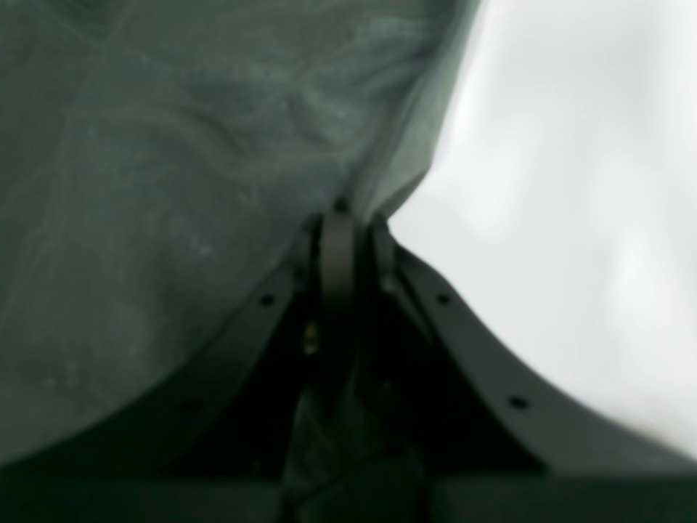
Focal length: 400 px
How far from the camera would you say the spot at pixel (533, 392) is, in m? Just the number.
0.060

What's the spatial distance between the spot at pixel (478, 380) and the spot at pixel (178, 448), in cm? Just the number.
4.4

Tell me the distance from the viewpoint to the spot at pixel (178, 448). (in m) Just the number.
0.051

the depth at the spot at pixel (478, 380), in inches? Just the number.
2.5

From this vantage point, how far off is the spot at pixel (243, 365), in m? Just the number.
0.067

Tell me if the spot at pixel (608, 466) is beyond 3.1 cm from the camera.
Yes

